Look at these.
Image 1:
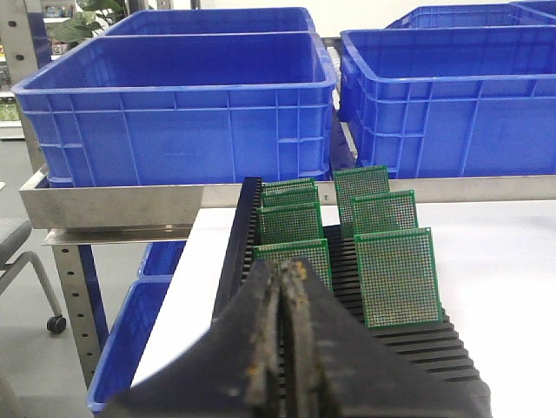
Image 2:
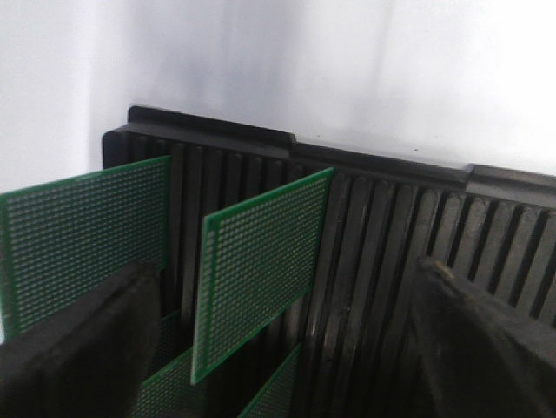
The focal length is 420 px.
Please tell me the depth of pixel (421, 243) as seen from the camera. 17.9 cm.
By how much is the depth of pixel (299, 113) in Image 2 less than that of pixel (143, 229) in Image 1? 43.1 cm.
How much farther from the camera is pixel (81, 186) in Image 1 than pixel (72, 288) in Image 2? 44.4 cm.
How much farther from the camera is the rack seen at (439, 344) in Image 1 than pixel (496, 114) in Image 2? 12.2 cm.
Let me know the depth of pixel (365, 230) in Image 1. 40.4 cm.
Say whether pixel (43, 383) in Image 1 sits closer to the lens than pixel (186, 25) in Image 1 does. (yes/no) No.
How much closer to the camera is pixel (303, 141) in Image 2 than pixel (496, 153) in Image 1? 38.2 cm.
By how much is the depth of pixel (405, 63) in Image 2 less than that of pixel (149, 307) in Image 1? 81.5 cm.
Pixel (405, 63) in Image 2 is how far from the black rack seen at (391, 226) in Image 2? 7.6 cm.
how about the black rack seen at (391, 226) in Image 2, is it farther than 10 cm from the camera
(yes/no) Yes.
